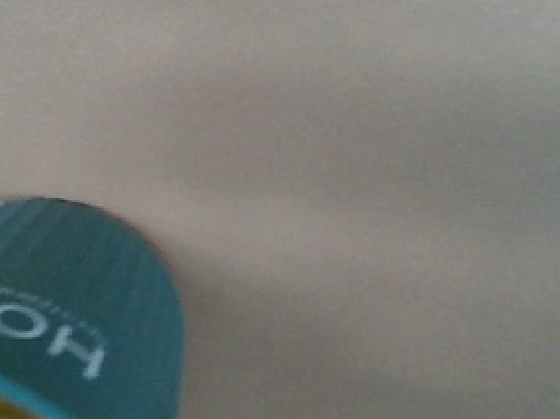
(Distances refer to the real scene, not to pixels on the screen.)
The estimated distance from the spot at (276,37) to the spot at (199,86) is 0.02 m.
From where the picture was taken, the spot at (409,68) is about 0.20 m away.
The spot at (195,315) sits 0.22 m from the camera.
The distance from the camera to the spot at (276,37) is 0.20 m.
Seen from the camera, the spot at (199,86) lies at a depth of 0.20 m.
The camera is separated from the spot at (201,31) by 0.19 m.
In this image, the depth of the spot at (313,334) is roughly 0.22 m.
